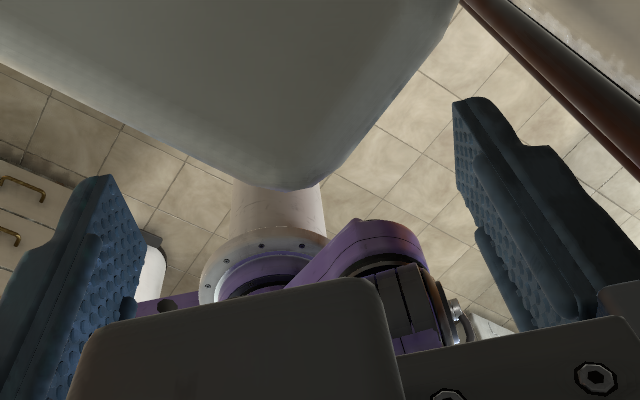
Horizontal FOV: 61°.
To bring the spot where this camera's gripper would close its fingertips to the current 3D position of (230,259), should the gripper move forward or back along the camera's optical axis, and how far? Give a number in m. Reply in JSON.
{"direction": "forward", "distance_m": 0.373}

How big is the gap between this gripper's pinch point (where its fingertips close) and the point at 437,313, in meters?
0.238

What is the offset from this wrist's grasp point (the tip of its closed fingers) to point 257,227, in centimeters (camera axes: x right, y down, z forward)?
(-5.8, 3.5, 42.0)

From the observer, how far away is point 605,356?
0.067 metres

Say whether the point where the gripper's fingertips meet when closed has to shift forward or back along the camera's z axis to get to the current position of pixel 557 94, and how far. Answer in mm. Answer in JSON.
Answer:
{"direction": "forward", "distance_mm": 116}

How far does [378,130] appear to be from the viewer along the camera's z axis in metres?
1.582

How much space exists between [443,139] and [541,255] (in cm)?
156.6

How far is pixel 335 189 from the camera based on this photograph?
169.0cm

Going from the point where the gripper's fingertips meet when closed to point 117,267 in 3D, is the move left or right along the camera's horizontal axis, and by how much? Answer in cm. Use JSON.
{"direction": "left", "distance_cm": 4.4}

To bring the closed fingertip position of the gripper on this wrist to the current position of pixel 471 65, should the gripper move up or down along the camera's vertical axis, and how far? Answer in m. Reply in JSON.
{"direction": "up", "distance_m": 0.360}

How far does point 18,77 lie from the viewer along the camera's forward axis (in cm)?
140.7

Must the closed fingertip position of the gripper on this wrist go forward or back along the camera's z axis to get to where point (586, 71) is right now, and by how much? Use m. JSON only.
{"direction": "forward", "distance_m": 0.086}

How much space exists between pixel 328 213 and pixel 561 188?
163.3 cm

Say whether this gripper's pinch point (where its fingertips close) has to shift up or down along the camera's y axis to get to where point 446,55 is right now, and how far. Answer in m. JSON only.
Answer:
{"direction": "up", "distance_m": 0.382}

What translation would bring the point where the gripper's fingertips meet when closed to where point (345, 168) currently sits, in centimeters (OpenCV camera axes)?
(8.6, -8.9, 149.1)

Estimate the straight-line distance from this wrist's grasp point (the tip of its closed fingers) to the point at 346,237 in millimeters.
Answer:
283

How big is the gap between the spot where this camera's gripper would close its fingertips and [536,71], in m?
0.197

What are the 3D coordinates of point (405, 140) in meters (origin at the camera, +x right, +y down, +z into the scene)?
(0.252, -0.175, 1.609)

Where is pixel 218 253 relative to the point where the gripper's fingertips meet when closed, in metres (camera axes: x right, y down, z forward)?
(-0.091, 0.059, 0.377)

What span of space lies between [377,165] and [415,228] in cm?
29.0
